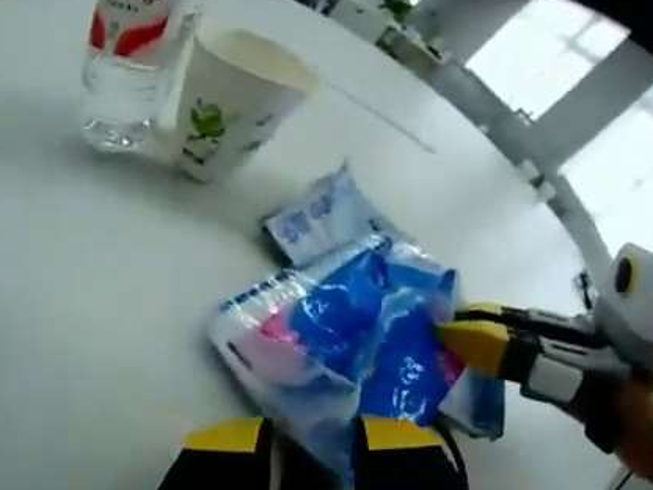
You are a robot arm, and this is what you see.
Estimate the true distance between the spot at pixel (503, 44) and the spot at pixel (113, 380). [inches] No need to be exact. about 186 in
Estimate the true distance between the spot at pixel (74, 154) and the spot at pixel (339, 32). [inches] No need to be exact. about 32 in
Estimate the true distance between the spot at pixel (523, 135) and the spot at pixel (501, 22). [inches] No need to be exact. about 106 in
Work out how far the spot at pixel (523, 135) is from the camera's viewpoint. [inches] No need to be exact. about 82 in
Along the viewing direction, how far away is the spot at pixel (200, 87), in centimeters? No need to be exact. about 14 cm
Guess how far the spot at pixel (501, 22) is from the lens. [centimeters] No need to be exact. about 329 cm
